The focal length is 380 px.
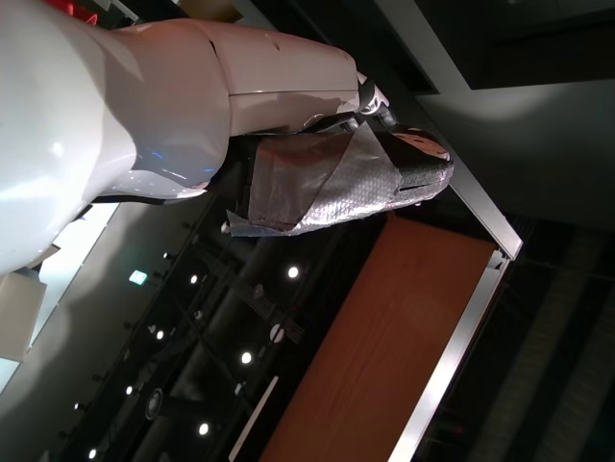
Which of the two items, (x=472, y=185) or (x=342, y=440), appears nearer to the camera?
(x=472, y=185)

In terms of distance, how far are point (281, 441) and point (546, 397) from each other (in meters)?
2.649

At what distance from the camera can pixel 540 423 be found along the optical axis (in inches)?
102.22

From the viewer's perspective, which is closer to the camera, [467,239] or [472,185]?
[472,185]

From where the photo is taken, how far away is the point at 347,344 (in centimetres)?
73.2

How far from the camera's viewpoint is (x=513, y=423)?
2696 mm

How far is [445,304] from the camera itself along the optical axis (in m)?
0.615

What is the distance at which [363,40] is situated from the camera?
13.16 inches

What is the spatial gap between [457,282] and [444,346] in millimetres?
104

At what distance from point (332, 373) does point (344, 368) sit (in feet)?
0.102

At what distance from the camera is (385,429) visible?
596 mm

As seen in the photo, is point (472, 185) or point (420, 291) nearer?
point (472, 185)

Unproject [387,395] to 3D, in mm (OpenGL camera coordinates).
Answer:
(117, -268, -621)

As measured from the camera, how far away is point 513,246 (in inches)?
22.88

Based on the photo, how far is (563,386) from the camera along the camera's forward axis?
8.511 ft

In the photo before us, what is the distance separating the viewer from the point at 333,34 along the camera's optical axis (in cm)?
31.8

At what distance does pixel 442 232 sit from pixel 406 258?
0.083 meters

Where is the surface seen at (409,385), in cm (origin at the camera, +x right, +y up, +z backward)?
(14.8, -24.4, -60.0)

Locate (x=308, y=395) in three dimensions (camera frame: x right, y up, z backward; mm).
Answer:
(-15, -318, -736)

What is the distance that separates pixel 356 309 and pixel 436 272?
18.3 centimetres

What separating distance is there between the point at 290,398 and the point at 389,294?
0.290 meters
